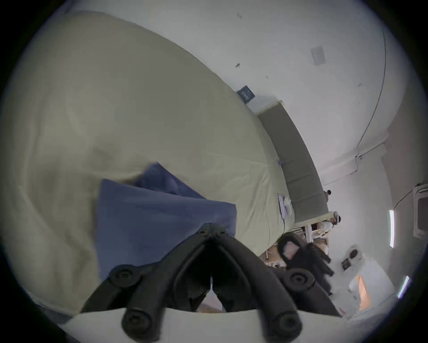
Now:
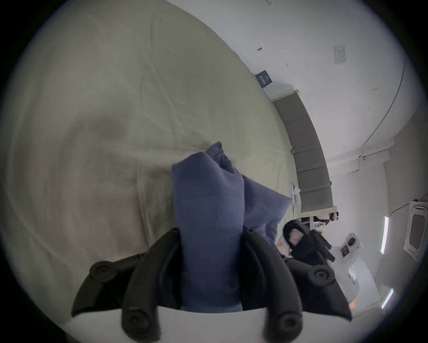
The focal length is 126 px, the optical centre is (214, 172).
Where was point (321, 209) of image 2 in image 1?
[316, 217]
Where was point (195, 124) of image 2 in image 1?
[144, 149]
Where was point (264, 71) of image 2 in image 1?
[245, 86]
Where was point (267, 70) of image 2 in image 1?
[248, 85]
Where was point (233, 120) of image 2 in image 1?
[190, 140]
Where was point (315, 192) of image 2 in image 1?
[308, 200]
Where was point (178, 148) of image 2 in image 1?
[126, 169]
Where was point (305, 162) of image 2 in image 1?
[294, 171]
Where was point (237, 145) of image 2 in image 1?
[192, 163]
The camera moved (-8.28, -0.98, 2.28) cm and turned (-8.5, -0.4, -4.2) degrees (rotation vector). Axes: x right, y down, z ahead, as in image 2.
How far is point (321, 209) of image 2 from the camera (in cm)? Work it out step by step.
In image 1: (316, 217)
Lens distortion: too large to triangulate
Depth by eye: about 70.5 cm
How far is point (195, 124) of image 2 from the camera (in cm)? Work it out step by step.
In image 1: (144, 149)
Lens distortion: too large to triangulate
Depth by eye: about 15.0 cm
